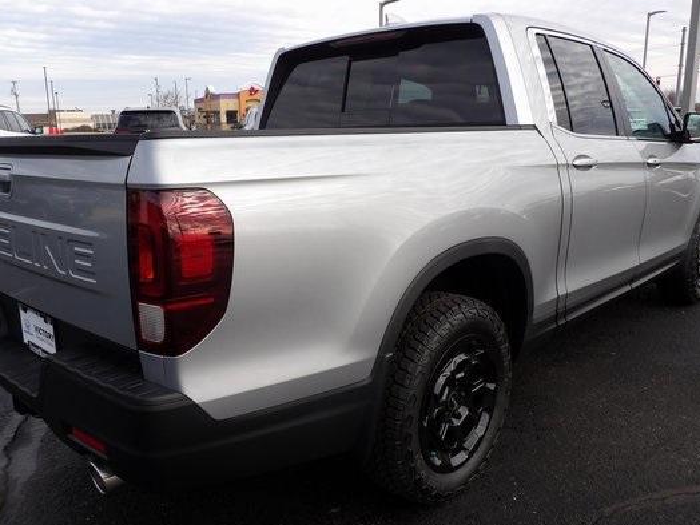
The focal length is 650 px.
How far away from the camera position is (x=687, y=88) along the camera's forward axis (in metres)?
15.7

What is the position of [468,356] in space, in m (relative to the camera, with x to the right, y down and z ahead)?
(0.44, 0.35, 2.43)

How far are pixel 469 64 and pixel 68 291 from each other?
2.00 meters

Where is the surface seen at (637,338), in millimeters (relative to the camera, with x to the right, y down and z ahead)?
(1873, 497, 4292)

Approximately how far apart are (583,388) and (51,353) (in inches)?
105

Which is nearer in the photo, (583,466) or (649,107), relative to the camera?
(583,466)

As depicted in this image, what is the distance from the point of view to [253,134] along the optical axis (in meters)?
1.76

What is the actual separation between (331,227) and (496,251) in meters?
0.87

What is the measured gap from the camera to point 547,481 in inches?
102

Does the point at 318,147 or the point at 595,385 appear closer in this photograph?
the point at 318,147

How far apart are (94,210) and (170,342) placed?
16.4 inches

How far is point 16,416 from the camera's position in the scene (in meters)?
3.26

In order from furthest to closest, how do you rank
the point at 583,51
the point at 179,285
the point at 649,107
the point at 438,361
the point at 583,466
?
the point at 649,107
the point at 583,51
the point at 583,466
the point at 438,361
the point at 179,285

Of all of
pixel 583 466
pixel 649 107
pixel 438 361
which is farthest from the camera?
pixel 649 107

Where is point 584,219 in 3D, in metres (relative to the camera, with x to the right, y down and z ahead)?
(1.08, -0.20, 3.04)

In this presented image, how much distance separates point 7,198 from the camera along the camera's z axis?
6.91 ft

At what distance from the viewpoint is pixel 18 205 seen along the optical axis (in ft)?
6.72

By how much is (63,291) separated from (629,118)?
10.3ft

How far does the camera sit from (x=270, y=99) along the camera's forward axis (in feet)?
12.9

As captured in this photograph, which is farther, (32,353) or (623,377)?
(623,377)

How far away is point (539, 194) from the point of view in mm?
2685

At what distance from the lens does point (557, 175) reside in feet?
9.25

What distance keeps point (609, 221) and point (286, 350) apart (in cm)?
214
